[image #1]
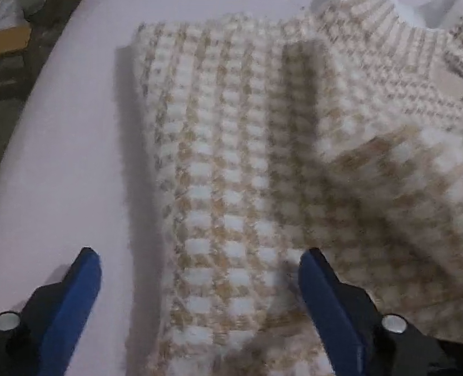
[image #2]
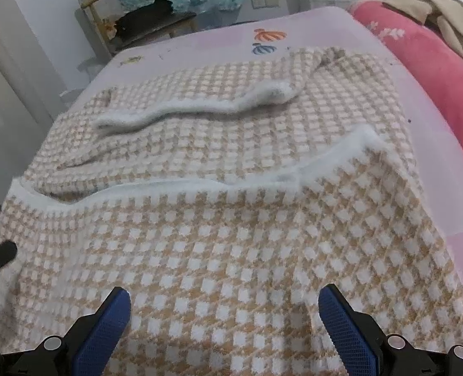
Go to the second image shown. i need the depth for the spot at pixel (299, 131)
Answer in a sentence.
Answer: The spot at pixel (299, 131) sits about 0.189 m away.
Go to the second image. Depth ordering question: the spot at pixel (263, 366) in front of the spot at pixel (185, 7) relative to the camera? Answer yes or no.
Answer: yes
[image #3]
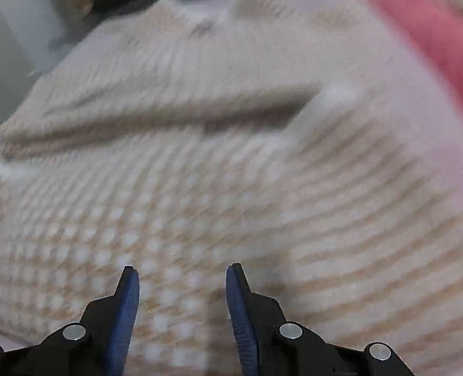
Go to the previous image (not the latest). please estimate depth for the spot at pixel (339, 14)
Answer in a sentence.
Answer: It's 0.416 m away.
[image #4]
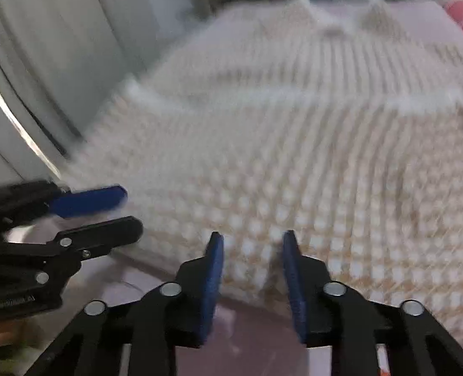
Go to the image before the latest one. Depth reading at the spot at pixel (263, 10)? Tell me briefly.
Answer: Close to 0.346 m.
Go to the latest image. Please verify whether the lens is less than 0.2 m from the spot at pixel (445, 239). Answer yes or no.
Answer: yes
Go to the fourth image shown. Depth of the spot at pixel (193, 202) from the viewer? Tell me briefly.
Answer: About 0.176 m.
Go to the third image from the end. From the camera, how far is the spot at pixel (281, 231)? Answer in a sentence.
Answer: I'd say 0.149 m.
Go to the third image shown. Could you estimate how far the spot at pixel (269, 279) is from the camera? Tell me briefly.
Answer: Roughly 0.135 m from the viewpoint.
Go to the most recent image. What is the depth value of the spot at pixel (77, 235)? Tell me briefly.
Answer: Roughly 0.127 m from the viewpoint.
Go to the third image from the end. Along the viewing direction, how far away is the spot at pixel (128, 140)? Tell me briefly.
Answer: About 0.224 m.
